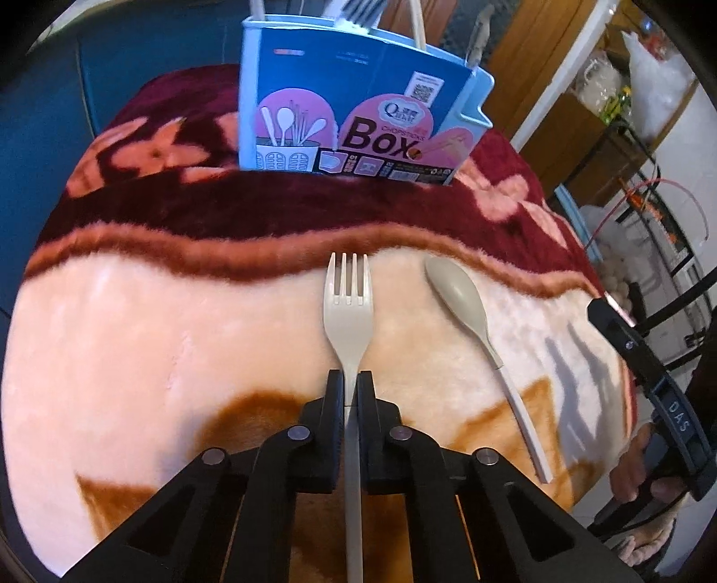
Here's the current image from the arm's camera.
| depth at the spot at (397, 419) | 9 cm |
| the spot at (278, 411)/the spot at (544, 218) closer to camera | the spot at (278, 411) |
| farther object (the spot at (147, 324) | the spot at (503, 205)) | the spot at (503, 205) |
